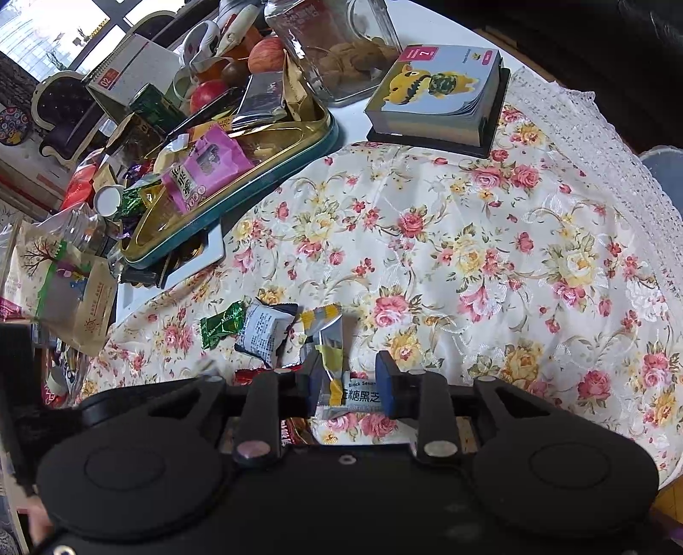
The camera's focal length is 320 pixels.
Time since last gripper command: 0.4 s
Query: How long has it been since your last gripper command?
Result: It has been 0.4 s since my last gripper command.
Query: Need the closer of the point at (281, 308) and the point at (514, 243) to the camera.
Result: the point at (514, 243)
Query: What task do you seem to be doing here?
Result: I seem to be picking up or sorting small wrapped snacks on the table.
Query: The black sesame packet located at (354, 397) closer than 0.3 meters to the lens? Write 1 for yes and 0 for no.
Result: 1
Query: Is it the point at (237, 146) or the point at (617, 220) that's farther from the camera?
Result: the point at (237, 146)
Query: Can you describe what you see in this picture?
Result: A black gripper reaches over a table with a floral tablecloth, where several small wrapped snacks lie near a cluttered tray, a clear jar and a thick block with a yellow cartoon animal on it.
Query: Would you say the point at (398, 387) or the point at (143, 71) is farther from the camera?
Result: the point at (143, 71)
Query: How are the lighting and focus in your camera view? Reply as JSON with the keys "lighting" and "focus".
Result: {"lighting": "bright enough to see the scene clearly, with daylight from a window", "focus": "mostly sharp"}
